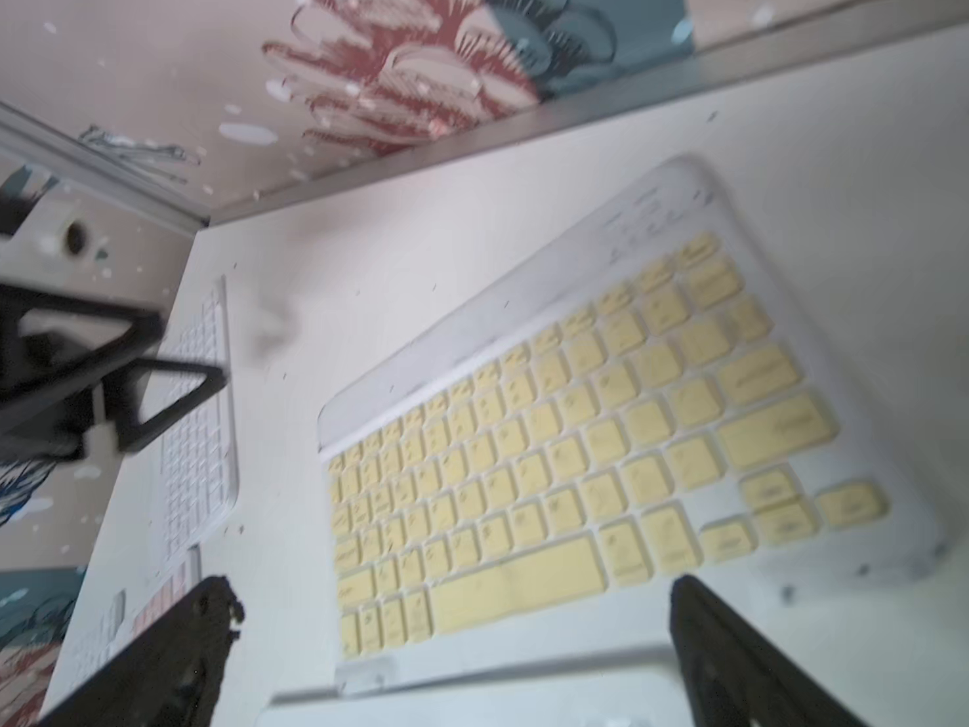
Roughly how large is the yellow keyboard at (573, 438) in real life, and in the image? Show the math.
Real size ≈ 23.4 cm
Edges: (333, 506), (807, 372)
Size in the image = √((807 - 333)² + (506 - 372)²) = 493 px
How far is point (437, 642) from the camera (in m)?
0.197
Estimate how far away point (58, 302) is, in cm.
19.6
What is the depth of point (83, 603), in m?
0.493
